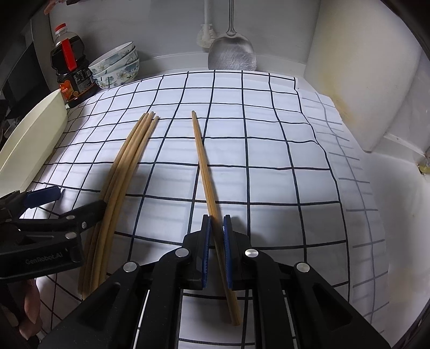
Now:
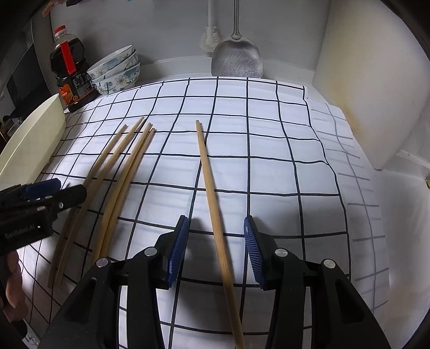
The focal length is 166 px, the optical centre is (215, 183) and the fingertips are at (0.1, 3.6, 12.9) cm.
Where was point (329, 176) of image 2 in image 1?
[320, 154]
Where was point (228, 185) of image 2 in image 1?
[228, 161]
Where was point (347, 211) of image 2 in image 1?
[338, 183]
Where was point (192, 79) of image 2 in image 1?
[190, 73]
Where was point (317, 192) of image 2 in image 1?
[309, 166]
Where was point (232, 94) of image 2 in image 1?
[228, 85]
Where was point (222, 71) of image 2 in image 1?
[218, 65]
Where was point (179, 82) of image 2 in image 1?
[178, 75]
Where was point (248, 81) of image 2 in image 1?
[243, 74]
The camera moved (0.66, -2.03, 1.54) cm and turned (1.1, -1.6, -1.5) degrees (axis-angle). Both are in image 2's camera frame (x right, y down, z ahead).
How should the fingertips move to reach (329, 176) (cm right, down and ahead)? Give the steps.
Match in image 1: (320, 154)
Lens distortion: too large to triangulate
Depth ~ 14.2 cm
Right of the camera ~ 11.7 cm
Down from the camera ~ -0.7 cm
Offset = (right, down, depth) - fingertips = (11.7, -0.7, 14.2) - (0.1, 3.6, 12.9) = (11.6, -4.3, 1.3) cm
Would the fingertips close on that exact spot? no
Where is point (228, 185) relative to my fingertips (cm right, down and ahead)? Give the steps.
Match in image 1: (228, 161)
Lens distortion: small
Corrected for the turn = (228, 161) rotated by (-1.1, 1.6, 1.5) degrees = (233, 165)
Parallax in y = 165 - 185 = -20 px
Pixels from centre = 165 - 183 = -18 px
Depth = (focal length * move down - pixels from centre * move ahead) / parallax = (166 * (-2.03) - (-18) * 1.54) / (-20) = (-336.98 - (-27.72)) / (-20) = -309.26 / (-20) = 15.5 cm
Right of the camera = (x - centre x) * depth / focal length = (228 - 215) * 15.5 / 166 = 1.2 cm
Down from the camera = (y - centre y) * depth / focal length = (185 - 183) * 15.5 / 166 = 0.2 cm
Offset = (right, down, depth) - fingertips = (1.2, 0.2, 15.5) - (0.1, 3.6, 12.9) = (1.1, -3.4, 2.6) cm
Would the fingertips close on that exact spot? no
